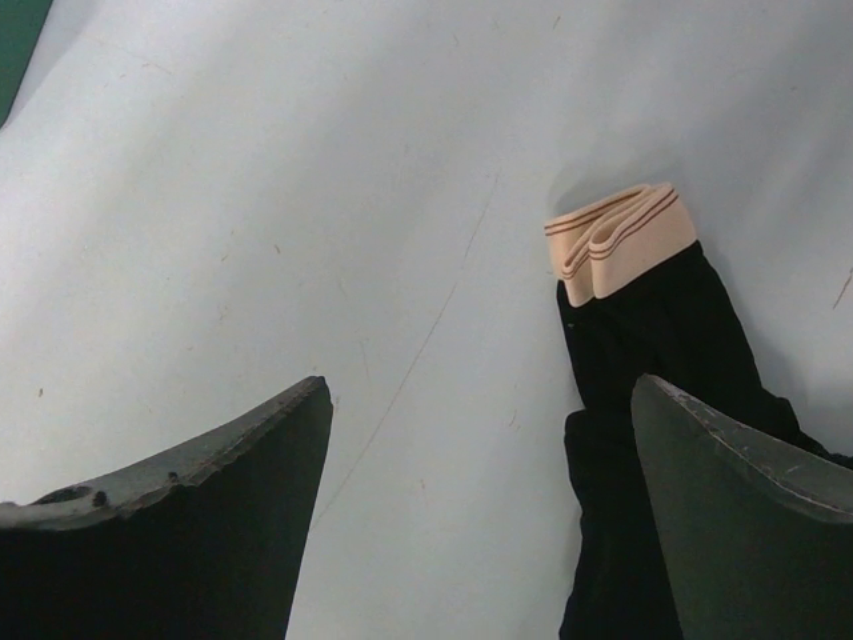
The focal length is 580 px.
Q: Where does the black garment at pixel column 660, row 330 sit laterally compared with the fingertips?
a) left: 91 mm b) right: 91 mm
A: b
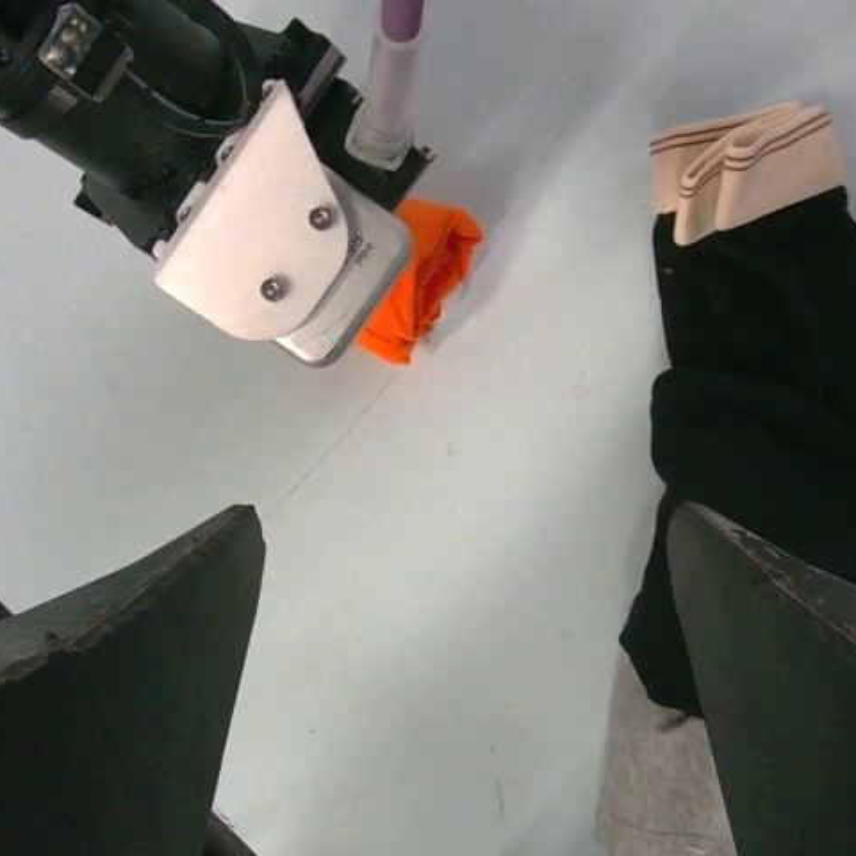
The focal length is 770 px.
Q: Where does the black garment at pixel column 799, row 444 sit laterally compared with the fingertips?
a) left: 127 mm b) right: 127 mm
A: b
